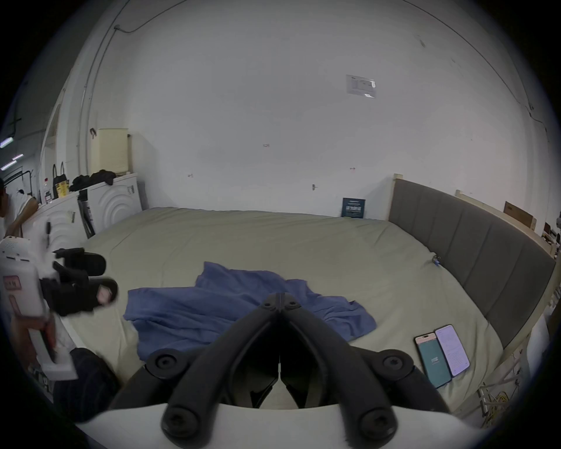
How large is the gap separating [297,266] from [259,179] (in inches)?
30.81

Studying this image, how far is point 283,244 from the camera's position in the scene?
0.708 meters

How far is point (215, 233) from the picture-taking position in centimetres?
79.7

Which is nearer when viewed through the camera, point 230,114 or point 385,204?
point 230,114

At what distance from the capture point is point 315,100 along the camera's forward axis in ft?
2.968

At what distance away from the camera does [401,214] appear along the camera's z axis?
856mm

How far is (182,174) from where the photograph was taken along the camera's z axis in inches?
47.10

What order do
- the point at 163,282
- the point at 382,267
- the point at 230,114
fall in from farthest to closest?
the point at 230,114
the point at 382,267
the point at 163,282

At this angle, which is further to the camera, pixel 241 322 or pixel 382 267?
pixel 382 267

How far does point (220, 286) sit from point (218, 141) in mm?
1053

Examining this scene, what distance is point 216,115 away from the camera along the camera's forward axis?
100.0 centimetres

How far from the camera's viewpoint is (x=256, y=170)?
1.131 meters

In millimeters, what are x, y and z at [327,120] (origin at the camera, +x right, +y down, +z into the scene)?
(316, -705, 950)

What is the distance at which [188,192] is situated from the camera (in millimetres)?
1250

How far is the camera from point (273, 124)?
1.002 metres

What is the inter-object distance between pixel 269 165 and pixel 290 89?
1.889 ft

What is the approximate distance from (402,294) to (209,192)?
1.346m

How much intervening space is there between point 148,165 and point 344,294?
1.810 meters

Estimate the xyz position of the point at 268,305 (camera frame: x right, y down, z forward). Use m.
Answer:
(-0.008, 0.049, 0.094)

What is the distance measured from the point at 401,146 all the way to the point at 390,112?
0.267m

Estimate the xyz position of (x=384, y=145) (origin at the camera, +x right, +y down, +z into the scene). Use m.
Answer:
(0.746, -0.571, 0.950)

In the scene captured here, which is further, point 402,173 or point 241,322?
point 402,173

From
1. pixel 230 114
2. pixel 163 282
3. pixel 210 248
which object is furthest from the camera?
pixel 230 114
